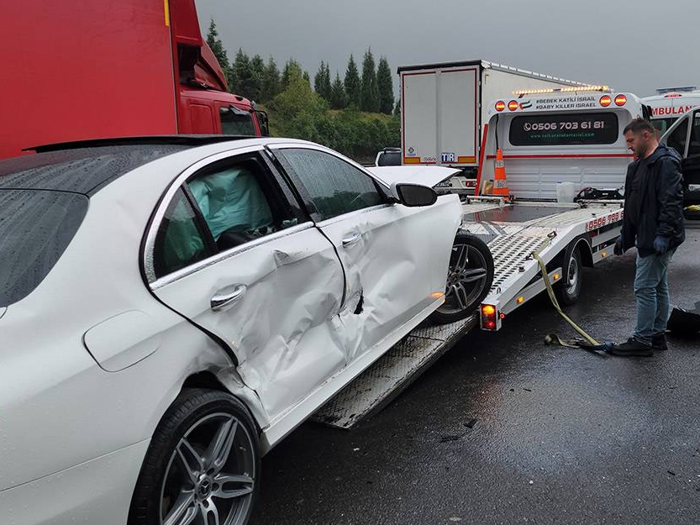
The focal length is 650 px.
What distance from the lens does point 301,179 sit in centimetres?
341

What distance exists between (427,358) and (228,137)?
75.0 inches

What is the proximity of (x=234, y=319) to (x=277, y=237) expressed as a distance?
0.55 meters

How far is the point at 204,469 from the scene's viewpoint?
2.48 m

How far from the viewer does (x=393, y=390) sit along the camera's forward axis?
151 inches

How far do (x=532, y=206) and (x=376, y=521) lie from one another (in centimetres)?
647

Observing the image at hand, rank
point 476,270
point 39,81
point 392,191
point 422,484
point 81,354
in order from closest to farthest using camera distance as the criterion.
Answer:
1. point 81,354
2. point 422,484
3. point 392,191
4. point 476,270
5. point 39,81

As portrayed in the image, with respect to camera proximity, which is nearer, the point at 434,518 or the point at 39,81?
the point at 434,518

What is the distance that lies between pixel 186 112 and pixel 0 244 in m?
6.51

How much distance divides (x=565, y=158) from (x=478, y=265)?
463 centimetres

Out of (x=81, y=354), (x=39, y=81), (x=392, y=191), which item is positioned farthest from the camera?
(x=39, y=81)

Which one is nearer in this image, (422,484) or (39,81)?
(422,484)

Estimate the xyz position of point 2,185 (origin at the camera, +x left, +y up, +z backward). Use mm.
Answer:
(1379, 310, -2729)

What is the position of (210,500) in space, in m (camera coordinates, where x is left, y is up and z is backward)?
(0.53, -0.91, -2.52)

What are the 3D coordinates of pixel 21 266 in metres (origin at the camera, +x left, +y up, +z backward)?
(1.05, -0.01, -2.19)

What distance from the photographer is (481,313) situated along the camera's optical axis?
188 inches

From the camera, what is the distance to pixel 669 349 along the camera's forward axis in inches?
199

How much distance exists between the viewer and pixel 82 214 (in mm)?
2360

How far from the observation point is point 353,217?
361 cm

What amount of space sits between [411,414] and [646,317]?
2.14 m

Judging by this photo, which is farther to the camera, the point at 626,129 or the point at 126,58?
the point at 126,58

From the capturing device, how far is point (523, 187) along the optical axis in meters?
9.31

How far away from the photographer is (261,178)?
3.24 meters
